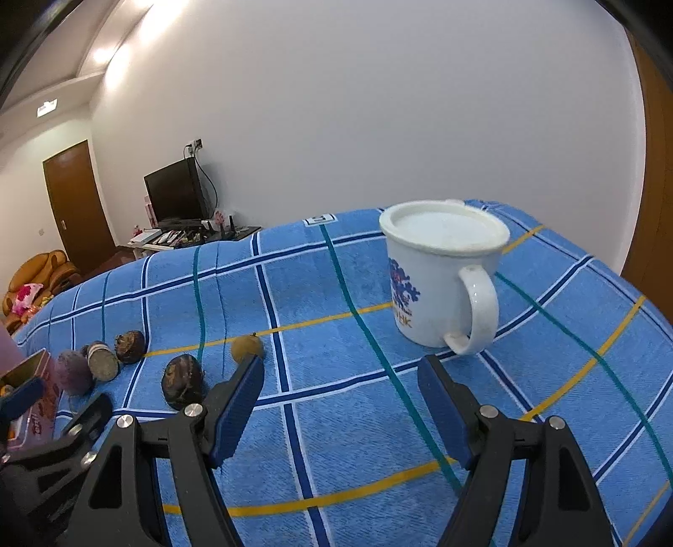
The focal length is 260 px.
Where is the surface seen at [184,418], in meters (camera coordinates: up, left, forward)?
(-0.042, 0.051, 0.066)

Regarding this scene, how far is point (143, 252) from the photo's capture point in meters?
1.795

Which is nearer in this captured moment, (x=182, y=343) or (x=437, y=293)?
(x=437, y=293)

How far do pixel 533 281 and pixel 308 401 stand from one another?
0.240 metres

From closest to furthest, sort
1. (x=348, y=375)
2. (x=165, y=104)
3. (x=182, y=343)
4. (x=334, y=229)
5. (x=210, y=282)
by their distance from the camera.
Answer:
1. (x=348, y=375)
2. (x=182, y=343)
3. (x=210, y=282)
4. (x=334, y=229)
5. (x=165, y=104)

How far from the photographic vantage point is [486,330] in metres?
0.140

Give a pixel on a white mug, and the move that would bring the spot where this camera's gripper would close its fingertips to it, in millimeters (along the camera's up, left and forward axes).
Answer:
[438,277], offset (45, -63, 31)

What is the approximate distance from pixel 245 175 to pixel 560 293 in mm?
1567

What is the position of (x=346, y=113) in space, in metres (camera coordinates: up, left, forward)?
(0.785, -0.030, 0.960)

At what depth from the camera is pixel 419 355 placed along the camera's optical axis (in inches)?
7.84

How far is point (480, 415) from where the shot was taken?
0.070m

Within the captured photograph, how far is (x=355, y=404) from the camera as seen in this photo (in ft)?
0.541

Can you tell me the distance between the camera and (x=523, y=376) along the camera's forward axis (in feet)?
0.513

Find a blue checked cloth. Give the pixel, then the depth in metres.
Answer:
[337, 400], 0.170 metres

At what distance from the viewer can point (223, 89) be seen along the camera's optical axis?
107.5 cm

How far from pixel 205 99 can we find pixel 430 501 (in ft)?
6.355

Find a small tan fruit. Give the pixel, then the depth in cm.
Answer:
(247, 346), 19.9 cm

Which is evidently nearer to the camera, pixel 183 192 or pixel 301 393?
pixel 301 393

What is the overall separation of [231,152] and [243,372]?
5.299 feet

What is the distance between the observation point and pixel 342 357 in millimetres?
205
